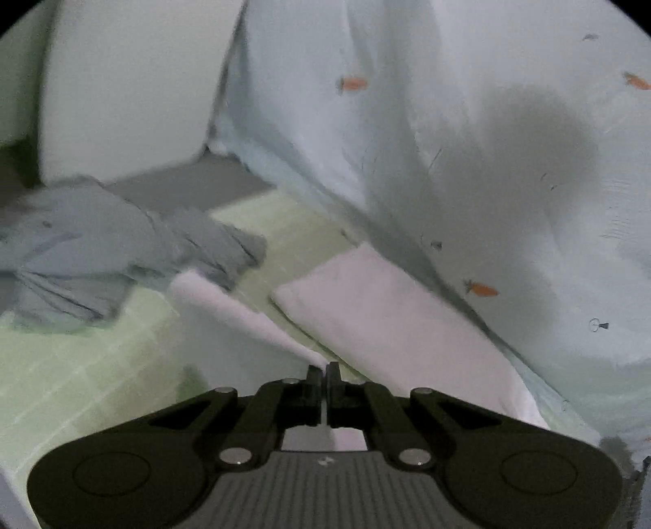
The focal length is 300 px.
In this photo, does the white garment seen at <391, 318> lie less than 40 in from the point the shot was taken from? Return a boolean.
True
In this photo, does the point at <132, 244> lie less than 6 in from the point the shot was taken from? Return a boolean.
False
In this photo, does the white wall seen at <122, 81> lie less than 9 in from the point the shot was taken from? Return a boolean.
False
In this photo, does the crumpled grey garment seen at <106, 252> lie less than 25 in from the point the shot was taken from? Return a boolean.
True
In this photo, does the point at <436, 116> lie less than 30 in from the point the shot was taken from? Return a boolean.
True
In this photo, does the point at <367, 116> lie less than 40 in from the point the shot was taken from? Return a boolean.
True
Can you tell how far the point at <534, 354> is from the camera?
Approx. 22.1 in
